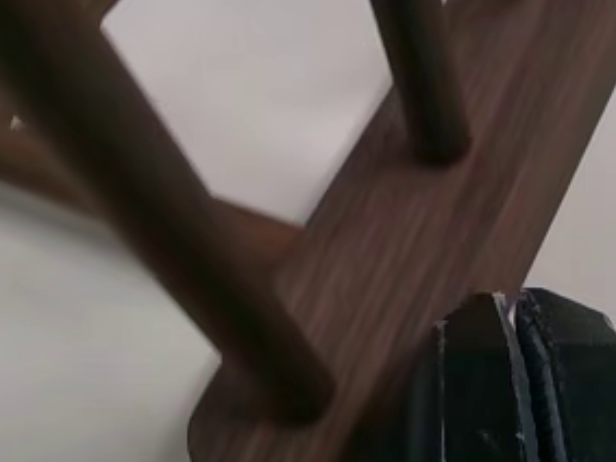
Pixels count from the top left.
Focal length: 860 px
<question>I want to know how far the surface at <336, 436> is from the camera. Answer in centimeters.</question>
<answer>10.0 centimeters.</answer>
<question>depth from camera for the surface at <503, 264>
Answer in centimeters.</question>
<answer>The camera is 11.4 centimeters from the surface at <503, 264>.</answer>
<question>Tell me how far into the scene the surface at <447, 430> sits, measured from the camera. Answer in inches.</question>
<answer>Around 2.7 inches.</answer>
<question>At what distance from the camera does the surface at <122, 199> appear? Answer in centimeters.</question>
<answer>The depth is 7.6 centimeters.</answer>
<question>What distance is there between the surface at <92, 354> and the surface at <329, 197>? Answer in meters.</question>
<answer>Somewhere around 0.055 meters.</answer>
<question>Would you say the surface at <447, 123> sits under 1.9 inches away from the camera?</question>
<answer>no</answer>
